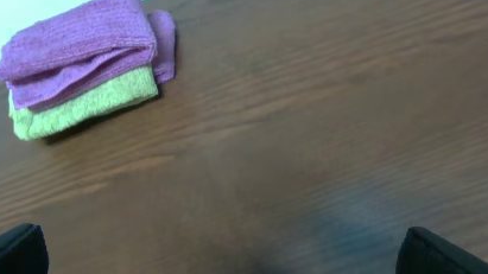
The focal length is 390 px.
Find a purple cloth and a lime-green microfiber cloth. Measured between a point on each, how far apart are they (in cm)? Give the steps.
Purple cloth: at (84, 46), depth: about 35.5 cm
Lime-green microfiber cloth: at (128, 89), depth: about 37.7 cm
Gap in the image plane: about 5.2 cm
Depth gap = 37.7 - 35.5 = 2.2 cm
Total distance = sqrt(gap in the image plane^2 + depth gap^2) = sqrt(5.2^2 + 2.2^2) = 5.6 cm
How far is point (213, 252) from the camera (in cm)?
25.5
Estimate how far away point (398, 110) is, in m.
0.287
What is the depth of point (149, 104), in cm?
39.8
